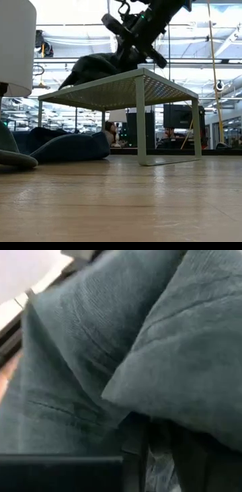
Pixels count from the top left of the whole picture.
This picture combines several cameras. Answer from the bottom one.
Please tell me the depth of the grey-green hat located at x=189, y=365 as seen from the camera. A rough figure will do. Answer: Approximately 0.07 m.
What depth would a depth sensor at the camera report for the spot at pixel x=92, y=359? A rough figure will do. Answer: Approximately 0.10 m.
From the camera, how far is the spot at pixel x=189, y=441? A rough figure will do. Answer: Approximately 0.07 m.
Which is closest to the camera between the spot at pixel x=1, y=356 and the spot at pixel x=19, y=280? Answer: The spot at pixel x=19, y=280.
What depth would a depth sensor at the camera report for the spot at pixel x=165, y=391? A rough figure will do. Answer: Approximately 0.07 m.
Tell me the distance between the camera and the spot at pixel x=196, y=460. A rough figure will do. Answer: Approximately 0.07 m.
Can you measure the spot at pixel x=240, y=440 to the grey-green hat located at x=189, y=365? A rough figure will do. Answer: Approximately 0.03 m.
